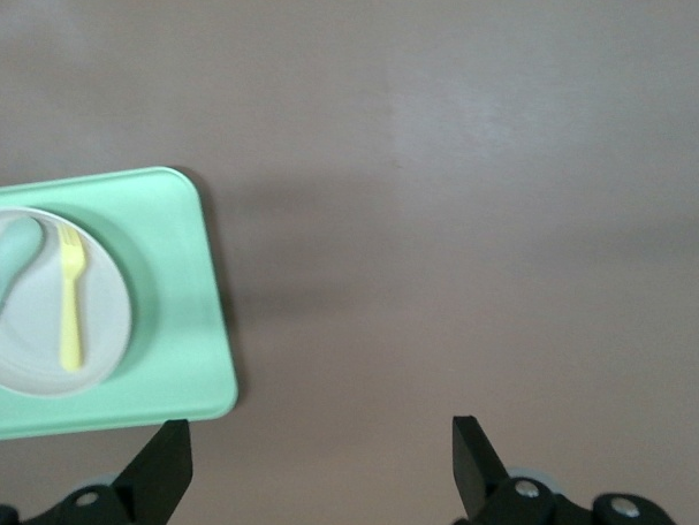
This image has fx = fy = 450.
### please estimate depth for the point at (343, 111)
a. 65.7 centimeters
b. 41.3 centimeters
b

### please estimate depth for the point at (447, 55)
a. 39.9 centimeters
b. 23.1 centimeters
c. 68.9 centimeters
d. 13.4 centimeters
a

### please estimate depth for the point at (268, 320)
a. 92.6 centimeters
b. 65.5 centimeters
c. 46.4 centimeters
c

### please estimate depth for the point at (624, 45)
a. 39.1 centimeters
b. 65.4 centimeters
a

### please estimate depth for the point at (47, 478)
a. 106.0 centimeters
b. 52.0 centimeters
b

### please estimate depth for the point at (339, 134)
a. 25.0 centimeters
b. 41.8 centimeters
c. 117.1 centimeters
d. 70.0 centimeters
b

